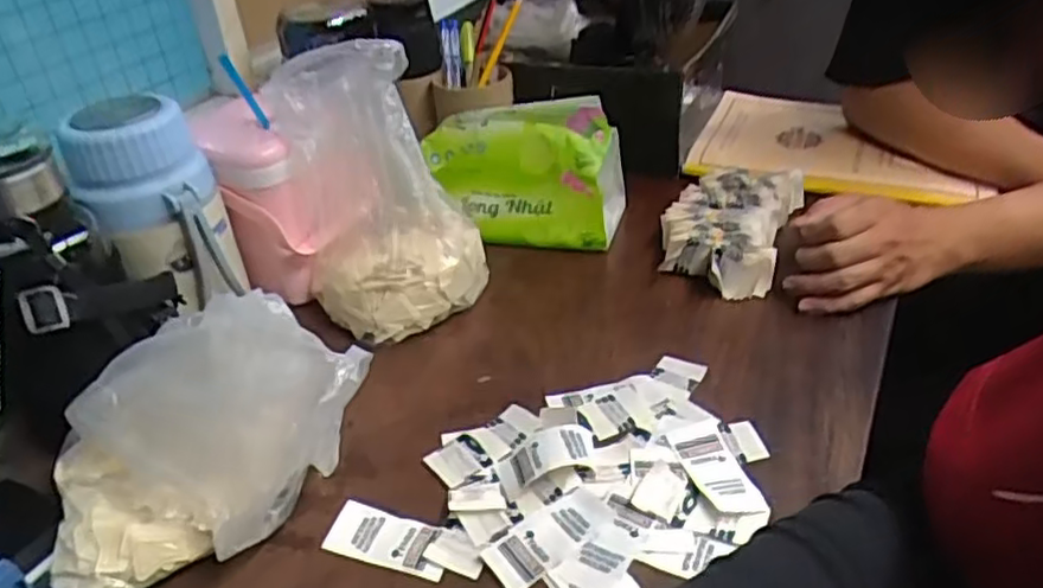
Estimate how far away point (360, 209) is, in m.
0.59
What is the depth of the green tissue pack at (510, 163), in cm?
75.4
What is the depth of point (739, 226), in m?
0.69
